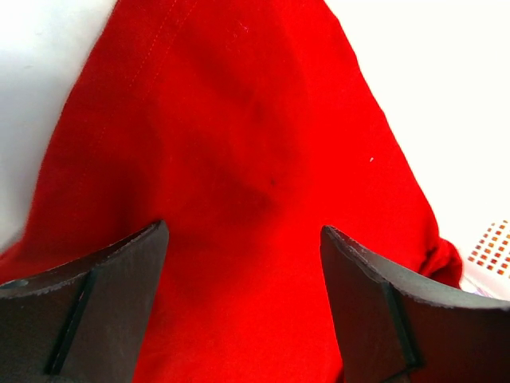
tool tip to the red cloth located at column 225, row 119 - 0.054 metres
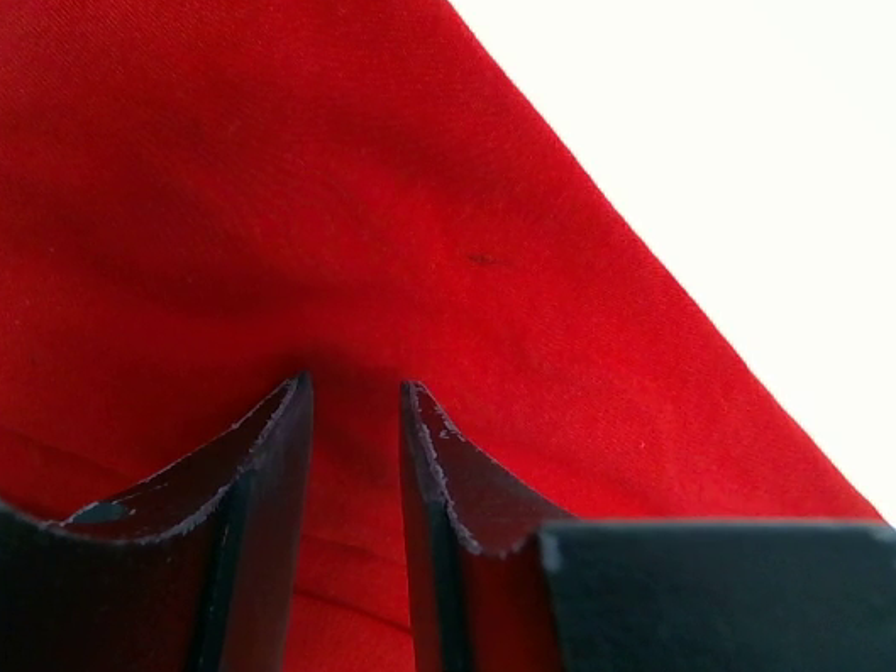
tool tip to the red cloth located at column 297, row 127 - 0.059 metres
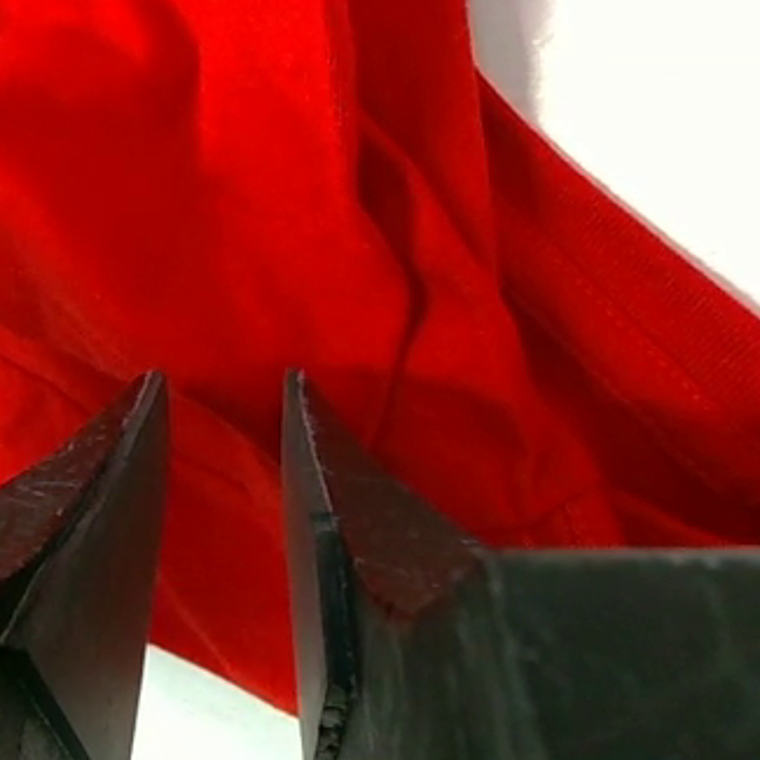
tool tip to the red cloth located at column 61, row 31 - 0.081 metres
